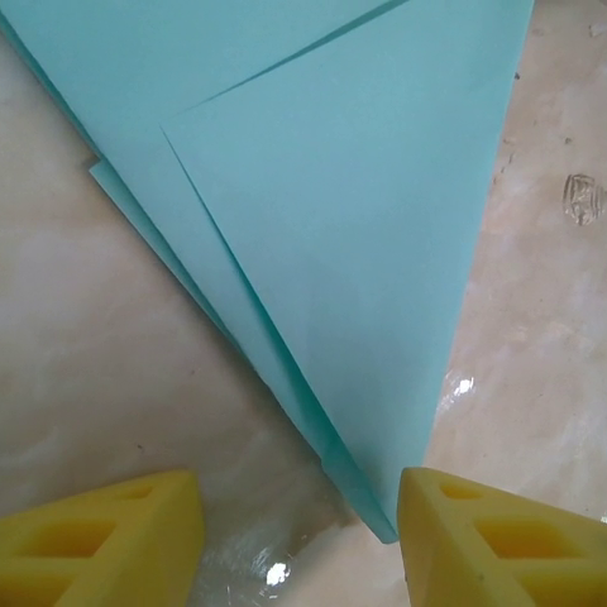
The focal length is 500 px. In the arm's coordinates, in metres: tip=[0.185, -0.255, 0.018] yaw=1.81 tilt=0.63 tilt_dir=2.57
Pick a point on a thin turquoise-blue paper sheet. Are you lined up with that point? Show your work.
Thin turquoise-blue paper sheet: pixel (295, 148)
Where the gripper would land if it went straight down: (274, 472)
Gap right in the picture: about 0.001 m
Gap up in the picture: about 0.065 m
Picture right, in the arm's axes = (cos(yaw), sin(yaw)) = (cos(1.81), sin(1.81)) = (-0.237, 0.972)
Picture up, in the arm's axes = (-sin(yaw), cos(yaw)) = (-0.972, -0.237)
Move = gap right * picture right + gap up * picture up = 0.001 * (-0.237, 0.972) + 0.065 * (-0.972, -0.237) = (-0.063, -0.014) m
Goal = tip + move = (0.185, -0.255) + (-0.063, -0.014) = (0.122, -0.269) m
Distance to move = sqrt((-0.063)^2 + (-0.014)^2) = 0.065 m
Lined up (within 0.02 m)? 0.065 >= 0.02, so no
